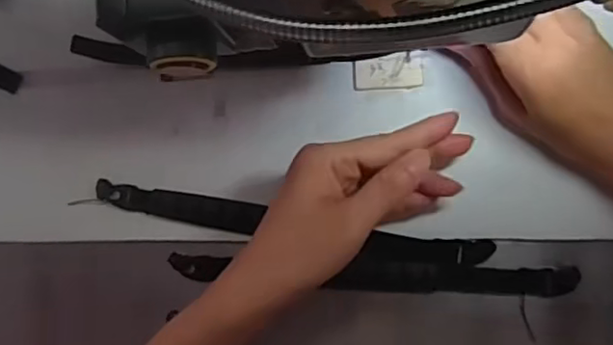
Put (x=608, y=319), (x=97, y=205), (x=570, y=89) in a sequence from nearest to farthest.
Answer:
(x=570, y=89) → (x=608, y=319) → (x=97, y=205)

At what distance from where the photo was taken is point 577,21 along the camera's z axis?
29.7 cm

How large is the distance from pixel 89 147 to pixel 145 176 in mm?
44

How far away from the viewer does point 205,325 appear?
11.77 inches

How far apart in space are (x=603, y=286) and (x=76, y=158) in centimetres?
32.3

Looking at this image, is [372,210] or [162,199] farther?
[162,199]

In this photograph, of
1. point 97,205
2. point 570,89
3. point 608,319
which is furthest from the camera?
point 97,205

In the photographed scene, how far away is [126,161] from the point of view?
37.7cm

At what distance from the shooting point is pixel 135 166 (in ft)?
1.231

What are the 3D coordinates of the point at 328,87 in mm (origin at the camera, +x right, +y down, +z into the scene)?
(13, -51, 365)

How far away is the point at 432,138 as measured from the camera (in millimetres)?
314

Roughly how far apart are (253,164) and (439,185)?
0.110m

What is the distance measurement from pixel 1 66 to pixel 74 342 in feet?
0.606

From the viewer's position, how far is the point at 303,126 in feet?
1.195

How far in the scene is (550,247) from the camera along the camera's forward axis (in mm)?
345

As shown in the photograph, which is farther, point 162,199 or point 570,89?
point 162,199

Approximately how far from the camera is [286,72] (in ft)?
1.219

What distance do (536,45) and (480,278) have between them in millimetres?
136

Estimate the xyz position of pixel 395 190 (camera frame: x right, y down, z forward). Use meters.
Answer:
(0.043, 0.009, 0.295)

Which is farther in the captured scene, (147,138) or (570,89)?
(147,138)

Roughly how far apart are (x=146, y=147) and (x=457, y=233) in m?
0.196

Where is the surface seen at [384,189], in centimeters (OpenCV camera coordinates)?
(3.8, 0.8, 29.4)

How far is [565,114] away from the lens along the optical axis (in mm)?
301
